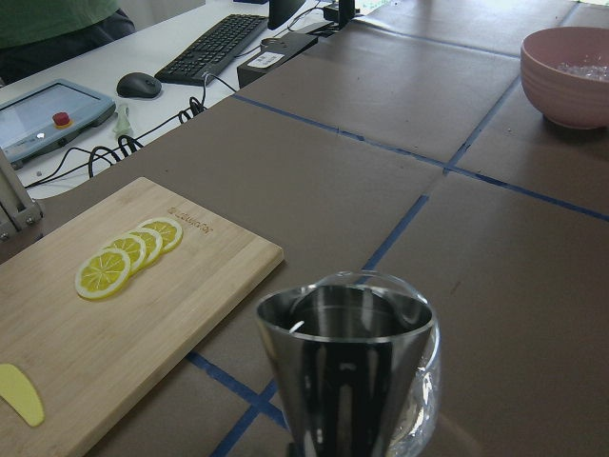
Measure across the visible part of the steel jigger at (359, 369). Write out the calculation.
True span ≈ 6.6 cm
Edge pixels: (272, 369), (417, 369)
Span in the image = 417 - 272 = 145 px
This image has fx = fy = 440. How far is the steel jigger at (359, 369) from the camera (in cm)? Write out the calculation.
Distance = focal length · true span / span in the image = 440 · 6.6 / 145 = 20.0 cm
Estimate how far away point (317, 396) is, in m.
0.195
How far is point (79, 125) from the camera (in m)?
0.870
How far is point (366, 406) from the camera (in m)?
0.193
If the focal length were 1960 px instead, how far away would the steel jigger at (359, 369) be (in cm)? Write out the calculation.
Distance = focal length · true span / span in the image = 1960 · 6.6 / 145 = 89.2 cm
